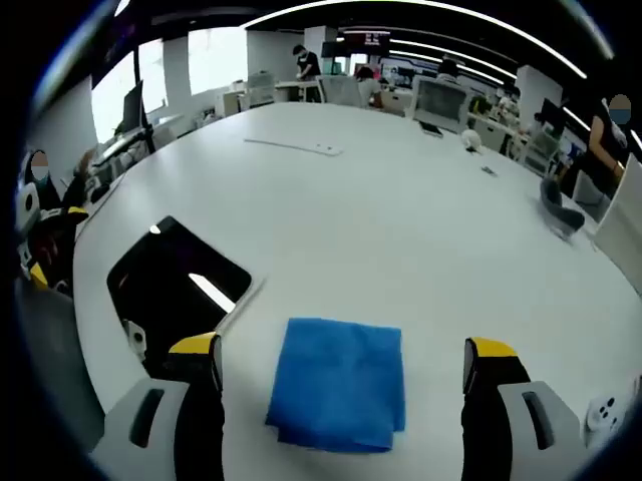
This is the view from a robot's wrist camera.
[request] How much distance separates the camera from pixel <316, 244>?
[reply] 9.6 inches
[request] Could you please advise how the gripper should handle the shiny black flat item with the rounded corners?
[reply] Grip it gently by its edges, avoiding scratches.
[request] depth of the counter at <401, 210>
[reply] 11.6 inches
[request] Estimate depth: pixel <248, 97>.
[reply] 108.5 inches
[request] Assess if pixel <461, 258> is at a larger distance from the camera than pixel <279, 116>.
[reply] no
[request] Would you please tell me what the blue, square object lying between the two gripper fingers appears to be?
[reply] A folded cloth
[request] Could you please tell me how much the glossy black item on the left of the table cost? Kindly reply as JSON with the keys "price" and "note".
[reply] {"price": null, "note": "The price can't be told from the photo."}
